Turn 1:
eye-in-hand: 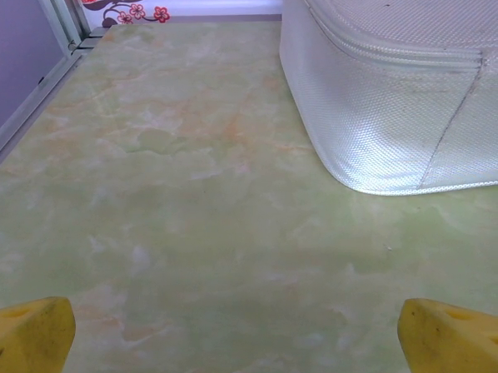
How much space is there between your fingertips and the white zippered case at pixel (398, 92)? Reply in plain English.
About 12.1 cm.

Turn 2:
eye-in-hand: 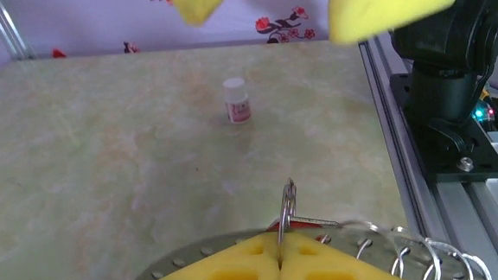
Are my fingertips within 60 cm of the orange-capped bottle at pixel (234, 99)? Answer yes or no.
Yes

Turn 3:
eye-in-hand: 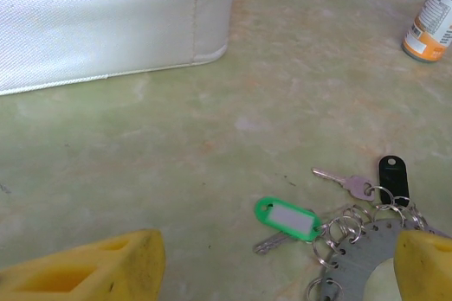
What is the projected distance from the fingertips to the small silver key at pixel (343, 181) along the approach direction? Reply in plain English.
14.9 cm more.

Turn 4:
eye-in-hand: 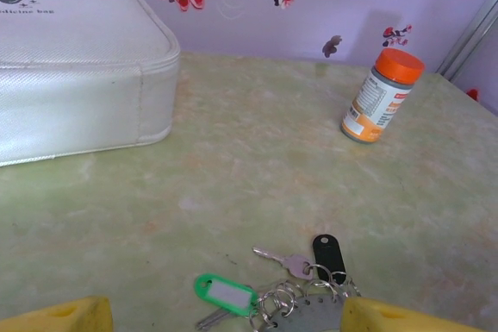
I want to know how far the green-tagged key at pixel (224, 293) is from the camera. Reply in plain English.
25.0 cm.

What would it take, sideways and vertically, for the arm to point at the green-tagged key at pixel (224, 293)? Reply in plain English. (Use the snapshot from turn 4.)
Adjust 0.2 cm left and 11.8 cm down.

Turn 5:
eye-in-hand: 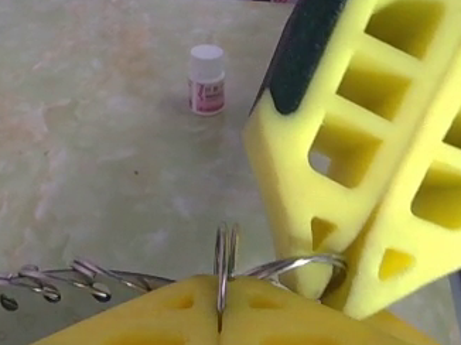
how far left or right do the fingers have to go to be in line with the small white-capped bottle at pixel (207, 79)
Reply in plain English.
1.3 cm left.

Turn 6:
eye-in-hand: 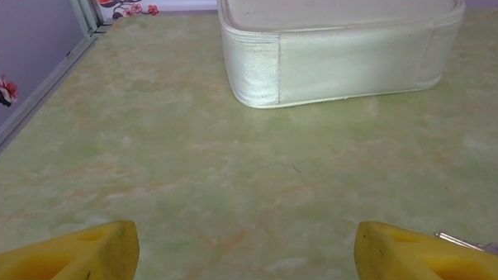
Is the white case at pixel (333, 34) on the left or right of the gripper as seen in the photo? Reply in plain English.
I'd say right.

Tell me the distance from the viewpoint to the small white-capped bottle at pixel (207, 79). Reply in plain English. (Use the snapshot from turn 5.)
It's roughly 43.9 cm from the lens.

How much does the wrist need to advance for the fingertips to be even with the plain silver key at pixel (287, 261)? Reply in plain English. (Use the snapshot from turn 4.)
14.9 cm more.

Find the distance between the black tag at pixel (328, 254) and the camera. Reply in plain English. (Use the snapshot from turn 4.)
Close to 29.4 cm.

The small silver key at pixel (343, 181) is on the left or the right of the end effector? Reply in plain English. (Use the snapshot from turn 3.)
Going by the photo, right.

